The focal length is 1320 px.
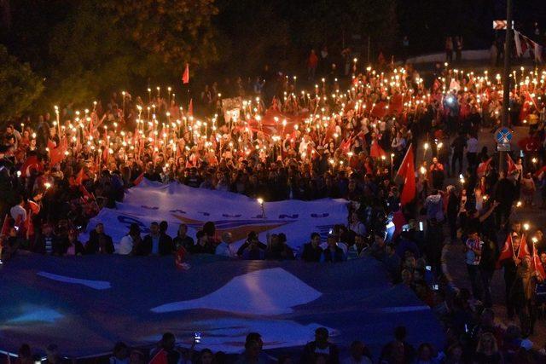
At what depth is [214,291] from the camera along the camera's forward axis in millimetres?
14461

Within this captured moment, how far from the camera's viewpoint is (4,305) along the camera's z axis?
13.5 metres

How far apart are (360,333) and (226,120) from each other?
18636 millimetres

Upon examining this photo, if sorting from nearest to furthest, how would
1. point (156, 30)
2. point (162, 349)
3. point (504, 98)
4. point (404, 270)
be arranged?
point (162, 349)
point (404, 270)
point (504, 98)
point (156, 30)

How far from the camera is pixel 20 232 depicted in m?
17.9

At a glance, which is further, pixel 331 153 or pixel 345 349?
pixel 331 153

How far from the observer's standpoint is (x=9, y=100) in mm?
30531

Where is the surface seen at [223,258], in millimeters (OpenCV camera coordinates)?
(-584, 913, 15672)

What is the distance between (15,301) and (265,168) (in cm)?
1059

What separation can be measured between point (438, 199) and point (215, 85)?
18.3 meters

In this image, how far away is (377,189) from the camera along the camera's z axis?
21.4m

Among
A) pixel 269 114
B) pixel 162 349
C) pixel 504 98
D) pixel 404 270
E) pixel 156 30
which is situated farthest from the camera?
pixel 156 30

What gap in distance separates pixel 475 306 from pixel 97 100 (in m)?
23.7

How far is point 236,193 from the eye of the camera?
874 inches

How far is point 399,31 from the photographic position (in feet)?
184

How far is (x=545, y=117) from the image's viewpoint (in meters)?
31.6

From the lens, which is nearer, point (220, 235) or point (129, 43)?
point (220, 235)

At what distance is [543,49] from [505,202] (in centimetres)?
1915

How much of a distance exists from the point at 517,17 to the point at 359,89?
28116 millimetres

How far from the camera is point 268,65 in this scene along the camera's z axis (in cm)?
4559

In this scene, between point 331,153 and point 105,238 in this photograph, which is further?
point 331,153

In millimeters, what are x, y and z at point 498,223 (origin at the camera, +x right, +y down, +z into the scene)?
(3963, 734, 23141)

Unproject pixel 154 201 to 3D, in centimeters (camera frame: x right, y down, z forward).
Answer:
(-188, 31, 2100)
